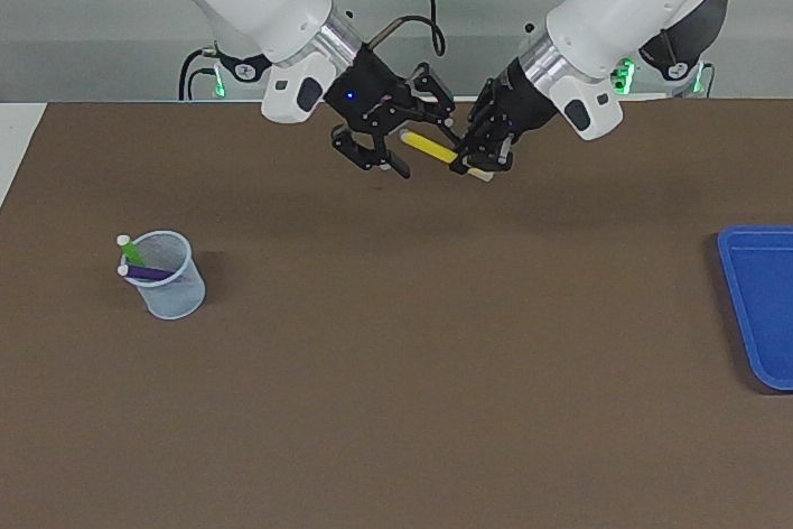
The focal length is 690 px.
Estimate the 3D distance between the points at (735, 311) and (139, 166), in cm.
96.4
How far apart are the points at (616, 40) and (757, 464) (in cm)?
57.5
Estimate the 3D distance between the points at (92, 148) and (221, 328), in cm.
44.5
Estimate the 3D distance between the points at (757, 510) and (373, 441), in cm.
48.3
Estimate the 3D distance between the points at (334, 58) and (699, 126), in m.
0.760
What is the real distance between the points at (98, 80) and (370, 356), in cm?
149.0
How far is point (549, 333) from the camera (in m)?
0.978
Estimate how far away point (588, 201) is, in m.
1.117
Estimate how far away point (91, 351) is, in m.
0.949
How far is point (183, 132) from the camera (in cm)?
118.3
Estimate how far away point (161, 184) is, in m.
1.120
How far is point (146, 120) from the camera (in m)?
1.206
